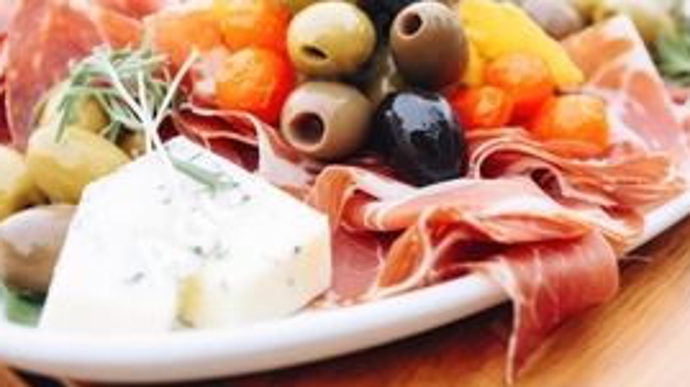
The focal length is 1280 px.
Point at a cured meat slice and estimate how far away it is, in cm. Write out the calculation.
Position in the image: (447, 221)
Edge pixels: (314, 206), (639, 221)
Apparent size = √((639 - 314)² + (221 - 206)²) = 325 px
Real size ≈ 10.4 cm
Depth = focal length · real size / apparent size = 1280 · 10.4 / 325 = 41.0 cm
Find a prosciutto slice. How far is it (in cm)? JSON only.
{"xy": [647, 98], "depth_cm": 49.8}
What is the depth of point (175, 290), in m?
0.369
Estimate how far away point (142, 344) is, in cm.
35.4
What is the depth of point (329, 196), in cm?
42.6
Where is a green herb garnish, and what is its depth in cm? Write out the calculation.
Position in the image: (132, 98)
Edge pixels: (88, 57), (221, 175)
Apparent size = √((221 - 88)² + (175 - 57)²) = 178 px
Real size ≈ 6.1 cm
Depth = focal length · real size / apparent size = 1280 · 6.1 / 178 = 43.9 cm
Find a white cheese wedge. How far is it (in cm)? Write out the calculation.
Position in the image: (185, 249)
Edge pixels: (57, 265), (329, 234)
Apparent size = √((329 - 57)² + (265 - 234)²) = 274 px
Real size ≈ 8.1 cm
Depth = focal length · real size / apparent size = 1280 · 8.1 / 274 = 37.8 cm
